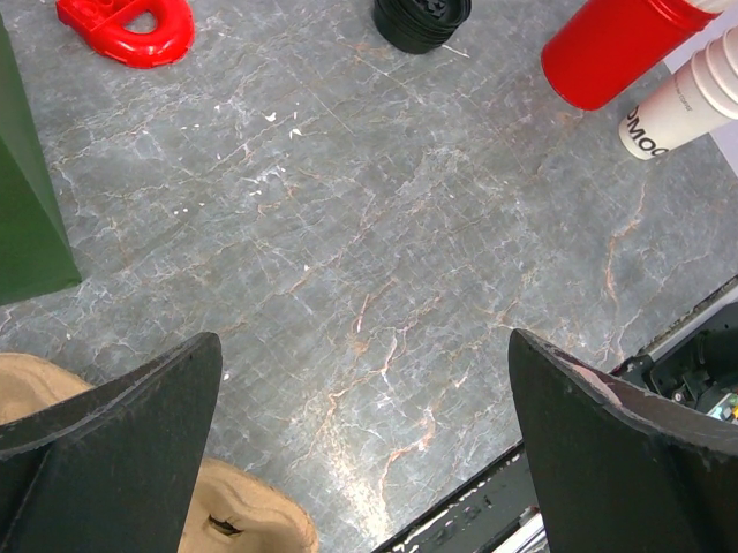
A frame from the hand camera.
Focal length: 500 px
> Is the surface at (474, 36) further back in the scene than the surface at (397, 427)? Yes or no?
yes
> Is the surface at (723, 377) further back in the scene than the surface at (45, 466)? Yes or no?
yes
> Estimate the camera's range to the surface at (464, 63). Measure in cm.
55.4 centimeters
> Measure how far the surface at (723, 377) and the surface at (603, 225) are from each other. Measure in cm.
19.7 centimeters
